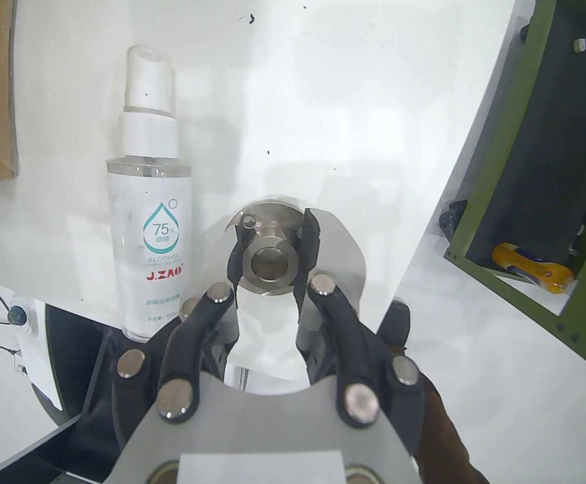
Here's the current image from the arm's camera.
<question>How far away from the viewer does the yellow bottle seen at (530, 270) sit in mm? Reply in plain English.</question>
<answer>From the viewpoint of this photo, the yellow bottle seen at (530, 270) is 578mm away.</answer>
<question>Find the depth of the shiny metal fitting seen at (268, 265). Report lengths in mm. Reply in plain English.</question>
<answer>The depth of the shiny metal fitting seen at (268, 265) is 118mm.</answer>
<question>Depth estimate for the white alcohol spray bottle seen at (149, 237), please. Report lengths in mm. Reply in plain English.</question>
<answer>The estimated depth of the white alcohol spray bottle seen at (149, 237) from the camera is 109mm.</answer>
